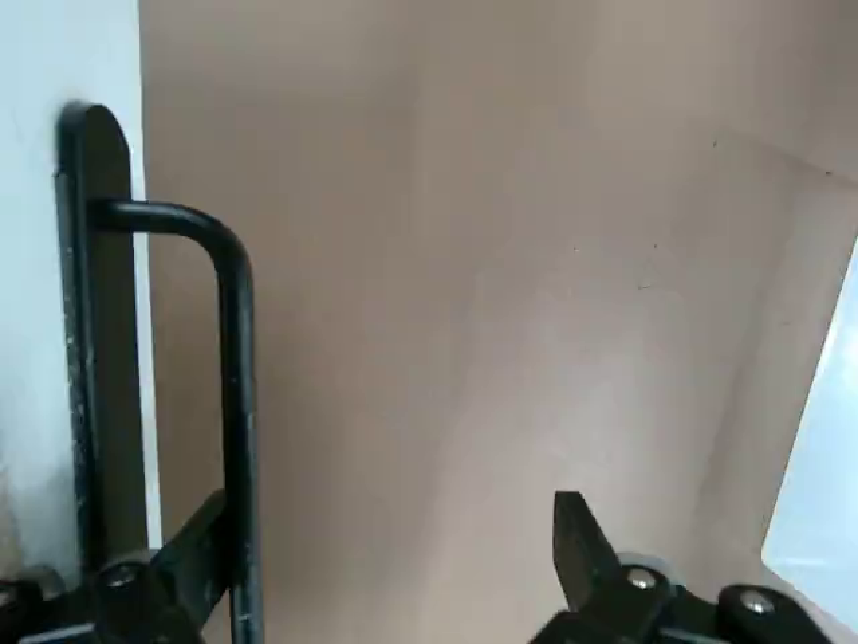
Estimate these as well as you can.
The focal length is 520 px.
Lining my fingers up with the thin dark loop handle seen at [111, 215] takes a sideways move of 0.061 meters to the left.
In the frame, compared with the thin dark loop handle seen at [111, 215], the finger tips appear lower.
